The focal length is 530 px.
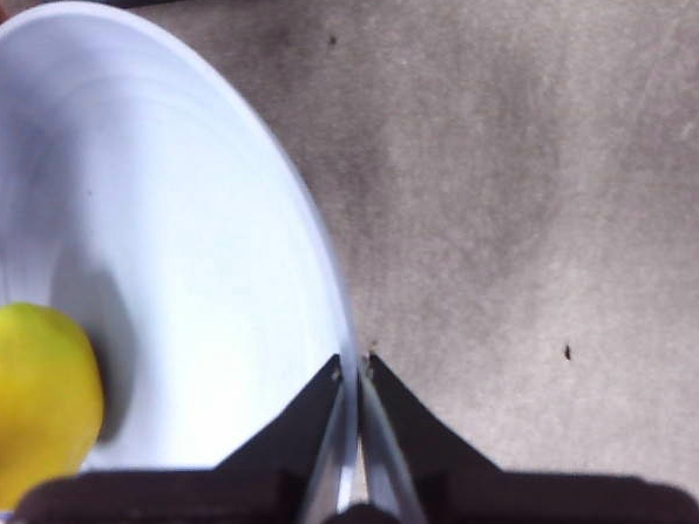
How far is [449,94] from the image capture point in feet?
0.711

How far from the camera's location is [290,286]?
6.19 inches

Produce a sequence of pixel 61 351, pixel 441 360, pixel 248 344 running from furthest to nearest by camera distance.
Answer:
pixel 441 360, pixel 61 351, pixel 248 344

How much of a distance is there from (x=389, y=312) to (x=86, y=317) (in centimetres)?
12.4

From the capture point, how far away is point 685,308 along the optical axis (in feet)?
0.603

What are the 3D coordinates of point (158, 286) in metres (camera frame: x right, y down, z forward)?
(-0.069, 0.009, 0.192)

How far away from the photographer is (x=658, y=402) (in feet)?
0.618

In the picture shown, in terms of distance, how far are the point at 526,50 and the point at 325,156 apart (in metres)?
0.094

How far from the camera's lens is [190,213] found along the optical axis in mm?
175

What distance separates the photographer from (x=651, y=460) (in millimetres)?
190

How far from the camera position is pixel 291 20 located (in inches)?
9.73

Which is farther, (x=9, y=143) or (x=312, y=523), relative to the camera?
(x=9, y=143)

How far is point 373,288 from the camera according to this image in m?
0.235

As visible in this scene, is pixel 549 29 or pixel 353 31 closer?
pixel 549 29

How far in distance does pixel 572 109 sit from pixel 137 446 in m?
0.207

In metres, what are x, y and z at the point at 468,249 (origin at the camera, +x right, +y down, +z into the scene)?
(0.049, -0.005, 0.216)

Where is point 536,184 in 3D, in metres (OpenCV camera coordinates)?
(0.072, -0.030, 0.203)

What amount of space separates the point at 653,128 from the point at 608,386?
0.309 feet

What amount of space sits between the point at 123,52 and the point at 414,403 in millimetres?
130

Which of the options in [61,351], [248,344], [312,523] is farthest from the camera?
[61,351]

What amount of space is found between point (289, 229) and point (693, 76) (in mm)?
148

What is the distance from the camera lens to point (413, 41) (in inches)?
8.75

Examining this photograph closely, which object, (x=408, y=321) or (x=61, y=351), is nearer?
(x=61, y=351)
